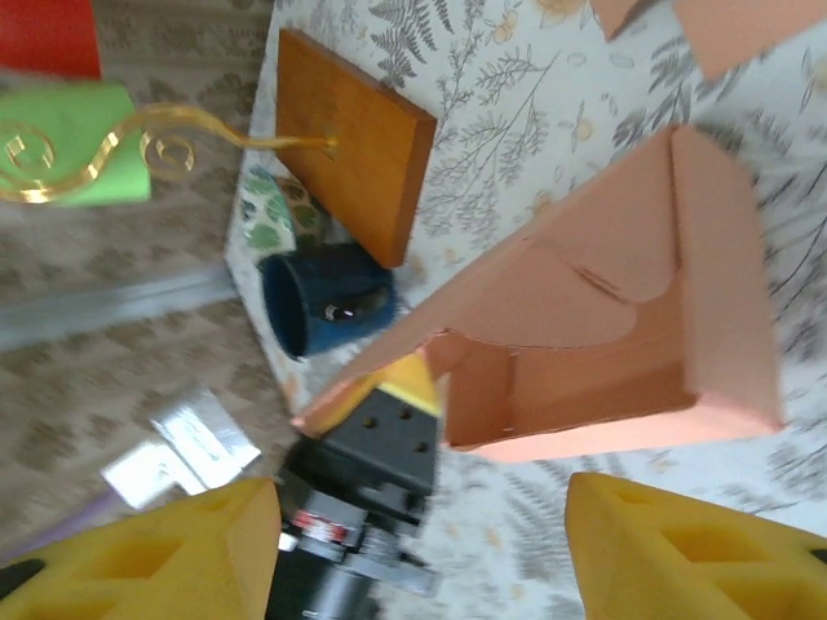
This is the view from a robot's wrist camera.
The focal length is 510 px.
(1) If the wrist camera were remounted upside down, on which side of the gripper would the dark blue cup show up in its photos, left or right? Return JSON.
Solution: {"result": "right"}
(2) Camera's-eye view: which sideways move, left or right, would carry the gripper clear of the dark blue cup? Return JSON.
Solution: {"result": "right"}
